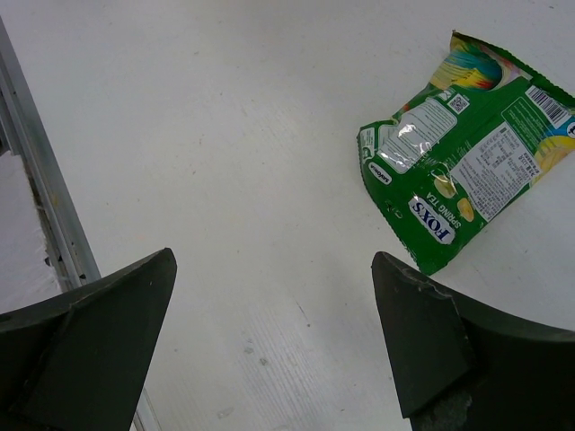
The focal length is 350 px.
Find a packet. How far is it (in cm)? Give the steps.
Location: (488, 127)
Endpoints: (381, 210), (535, 71)
Span in the image = sqrt((535 - 381)^2 + (210 - 71)^2) = 207 px
True span ≈ 15.7 cm
Distance = focal length * true span / span in the image = 350 * 15.7 / 207 = 26.5 cm
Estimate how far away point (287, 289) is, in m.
0.30
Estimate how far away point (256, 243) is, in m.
0.32
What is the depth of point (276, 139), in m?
0.34
